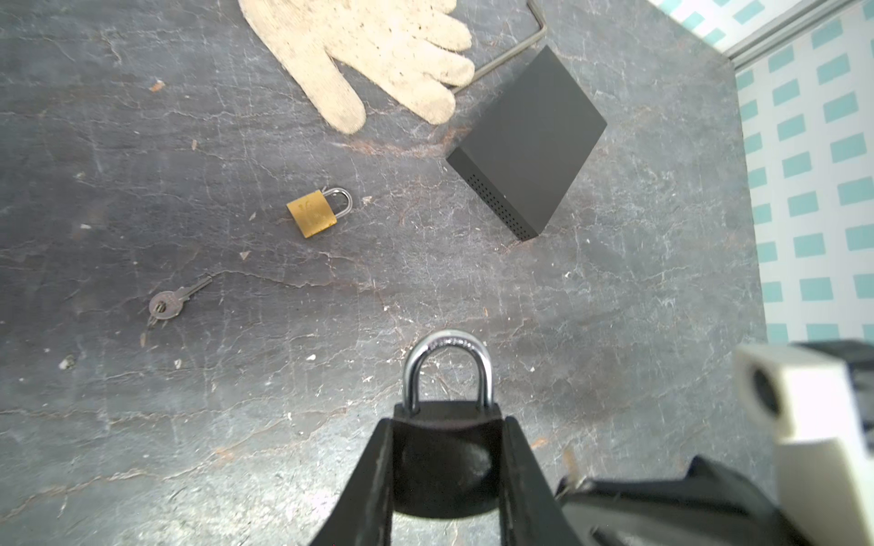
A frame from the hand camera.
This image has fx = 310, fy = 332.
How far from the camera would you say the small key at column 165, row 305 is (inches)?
about 7.0 in
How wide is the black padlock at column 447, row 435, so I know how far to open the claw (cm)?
about 3.0 cm
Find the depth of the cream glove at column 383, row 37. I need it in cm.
about 25.4 cm
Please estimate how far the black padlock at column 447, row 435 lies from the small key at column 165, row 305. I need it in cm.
about 19.0 cm
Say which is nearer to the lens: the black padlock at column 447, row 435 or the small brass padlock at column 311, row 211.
the black padlock
